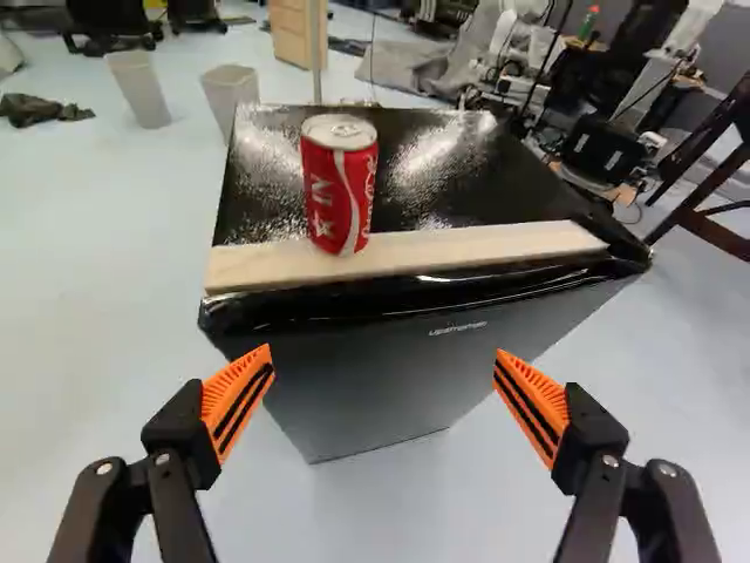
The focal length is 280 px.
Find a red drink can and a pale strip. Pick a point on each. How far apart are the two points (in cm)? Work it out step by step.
Red drink can: pixel (338, 189), depth ≈ 21.3 cm
Pale strip: pixel (469, 251), depth ≈ 29.7 cm
Offset in the image plane ≈ 12.9 cm
Depth offset = 29.7 − 21.3 = 8.4 cm
Total distance = √(offset in the image plane² + depth offset²) = √(12.9² + 8.4²) = 15.4 cm
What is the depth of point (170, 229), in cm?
135.8
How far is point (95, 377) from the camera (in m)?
0.905
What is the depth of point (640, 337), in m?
1.280
